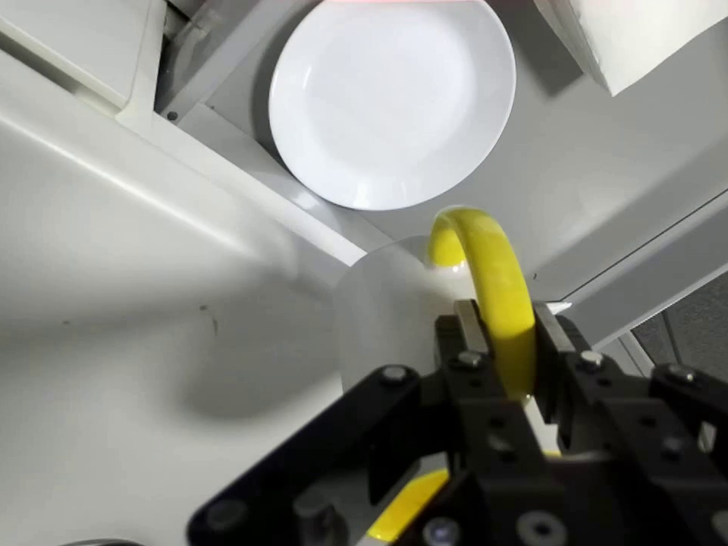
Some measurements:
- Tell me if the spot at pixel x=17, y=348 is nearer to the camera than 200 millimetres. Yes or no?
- no
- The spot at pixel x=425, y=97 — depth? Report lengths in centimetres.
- approx. 40.4 centimetres
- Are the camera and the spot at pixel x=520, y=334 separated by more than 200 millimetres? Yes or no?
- no
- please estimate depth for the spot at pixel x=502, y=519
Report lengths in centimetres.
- approx. 7.1 centimetres
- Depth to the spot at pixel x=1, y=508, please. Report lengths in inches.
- approx. 12.9 inches
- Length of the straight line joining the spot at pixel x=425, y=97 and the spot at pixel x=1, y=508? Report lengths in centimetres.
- approx. 39.4 centimetres
